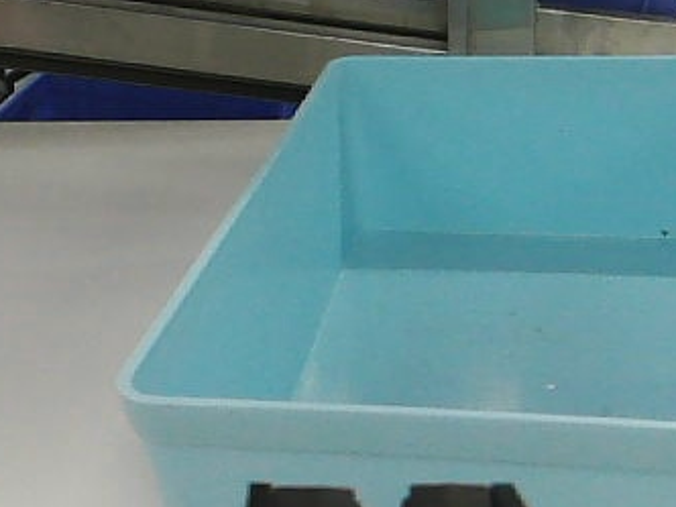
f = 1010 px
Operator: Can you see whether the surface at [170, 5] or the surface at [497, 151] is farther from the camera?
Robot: the surface at [170, 5]
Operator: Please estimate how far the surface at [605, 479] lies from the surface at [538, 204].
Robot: approximately 30.8 centimetres
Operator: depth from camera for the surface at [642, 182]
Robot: approximately 54.0 centimetres
